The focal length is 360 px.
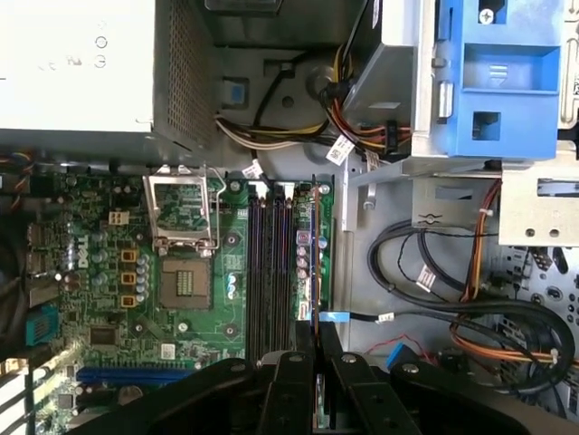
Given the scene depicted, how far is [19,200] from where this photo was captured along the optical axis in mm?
246

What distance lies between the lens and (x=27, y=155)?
0.724 feet

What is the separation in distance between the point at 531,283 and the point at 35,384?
405mm

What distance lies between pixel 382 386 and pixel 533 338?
0.724 feet

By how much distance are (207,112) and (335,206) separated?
4.90 inches

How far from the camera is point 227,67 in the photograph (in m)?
0.292

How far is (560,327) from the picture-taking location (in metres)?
0.225

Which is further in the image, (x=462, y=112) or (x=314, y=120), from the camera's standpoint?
(x=314, y=120)

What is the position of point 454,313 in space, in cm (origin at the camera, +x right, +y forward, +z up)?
(12.9, 27.8, -7.2)

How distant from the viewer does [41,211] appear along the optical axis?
28.5cm

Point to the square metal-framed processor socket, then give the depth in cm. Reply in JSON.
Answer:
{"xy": [185, 276], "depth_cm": 29.0}

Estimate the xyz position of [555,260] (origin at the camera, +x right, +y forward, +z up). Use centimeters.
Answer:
(18.5, 24.7, -2.7)

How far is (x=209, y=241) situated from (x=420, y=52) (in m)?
0.203

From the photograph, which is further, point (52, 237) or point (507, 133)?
point (52, 237)

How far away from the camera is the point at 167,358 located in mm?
294

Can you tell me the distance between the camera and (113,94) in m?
0.143

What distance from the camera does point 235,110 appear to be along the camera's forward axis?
0.962 ft

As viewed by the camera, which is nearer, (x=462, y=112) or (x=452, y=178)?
(x=462, y=112)

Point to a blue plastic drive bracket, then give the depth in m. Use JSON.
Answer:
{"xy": [498, 82], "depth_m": 0.139}
